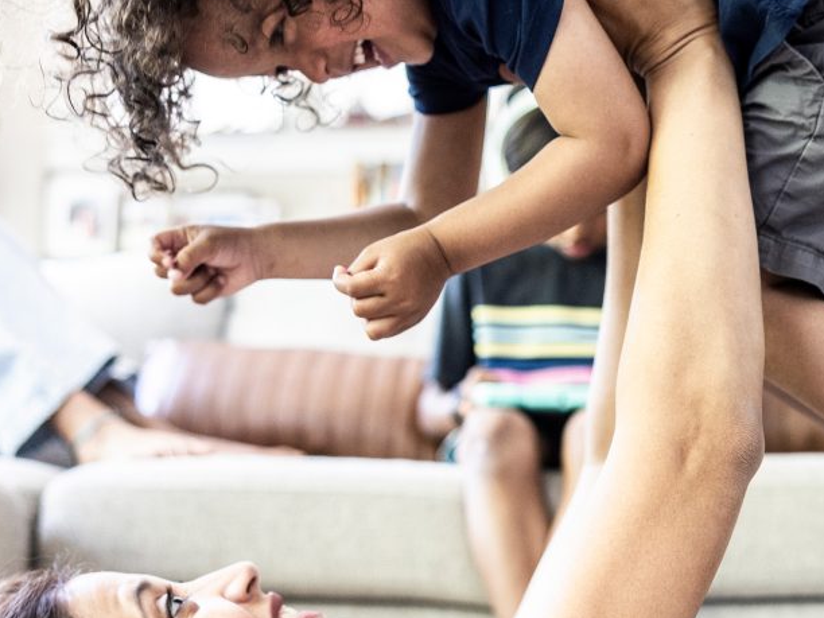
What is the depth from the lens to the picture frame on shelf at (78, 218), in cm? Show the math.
Edges: (79, 168), (79, 257)
Physical size across the line of sight ~ 26.9 cm
Size in pixels = 257 - 168 = 89 px
Focal length ~ 1640 px
Depth = focal length * physical size / size in pixels = 1640 * 26.9 / 89 = 495.7 cm
